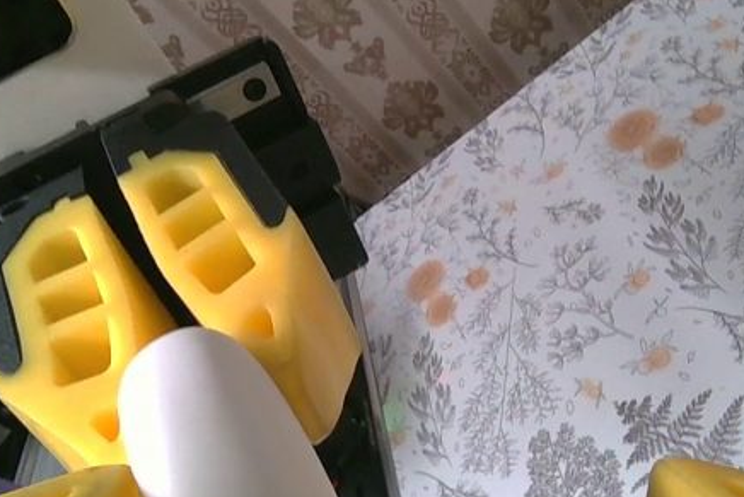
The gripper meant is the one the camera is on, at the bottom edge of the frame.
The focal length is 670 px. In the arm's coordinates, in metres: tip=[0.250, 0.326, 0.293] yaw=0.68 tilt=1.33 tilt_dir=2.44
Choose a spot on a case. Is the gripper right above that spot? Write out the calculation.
Case: pixel (232, 487)
Where the gripper would land: (397, 494)
Error right in the image ≈ -0.006 m
Error up in the image ≈ -0.006 m
Image right, in the arm's axes = (cos(yaw), sin(yaw)) = (cos(0.68), sin(0.68)) = (0.778, 0.629)
Image up, in the arm's axes = (-sin(yaw), cos(yaw)) = (-0.629, 0.778)
Move = error right × image right + error up × image up = -0.006 × (0.778, 0.629) + (-0.006) × (-0.629, 0.778) = (-0.001, -0.008) m
Goal = tip + move = (0.250, 0.326) + (-0.001, -0.008) = (0.249, 0.318) m
Length of the move = √((-0.001)² + (-0.008)²) = 0.008 m
Lined up (within 0.02 m)? 0.008 < 0.02, so yes
